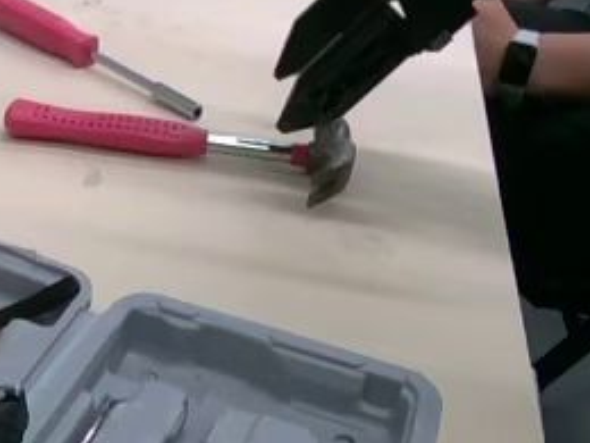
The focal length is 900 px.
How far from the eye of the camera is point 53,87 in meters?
0.515

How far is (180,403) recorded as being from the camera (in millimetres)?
280

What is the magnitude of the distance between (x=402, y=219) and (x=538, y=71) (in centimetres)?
52.1

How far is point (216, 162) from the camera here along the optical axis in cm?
46.8

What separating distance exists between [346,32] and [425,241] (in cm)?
10.4

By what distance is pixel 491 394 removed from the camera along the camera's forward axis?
0.337 metres

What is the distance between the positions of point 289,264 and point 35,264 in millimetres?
115

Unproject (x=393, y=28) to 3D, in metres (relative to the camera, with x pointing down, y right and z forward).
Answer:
(-0.085, 0.044, 0.417)

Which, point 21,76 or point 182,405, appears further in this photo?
point 21,76

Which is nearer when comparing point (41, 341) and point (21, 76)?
point (41, 341)

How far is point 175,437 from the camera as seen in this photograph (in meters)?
0.271

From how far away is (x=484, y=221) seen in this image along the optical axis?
1.497 ft

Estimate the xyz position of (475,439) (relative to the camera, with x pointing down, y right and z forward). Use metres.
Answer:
(0.078, 0.064, 0.314)

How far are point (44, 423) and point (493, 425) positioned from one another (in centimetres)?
16.0

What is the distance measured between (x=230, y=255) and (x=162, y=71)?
0.661ft

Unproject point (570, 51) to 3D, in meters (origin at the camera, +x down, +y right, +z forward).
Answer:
(-0.162, 0.267, 0.905)

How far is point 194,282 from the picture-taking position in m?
0.372

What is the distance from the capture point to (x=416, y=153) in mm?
513

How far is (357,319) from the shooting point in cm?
36.6

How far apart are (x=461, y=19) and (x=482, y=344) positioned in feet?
0.475
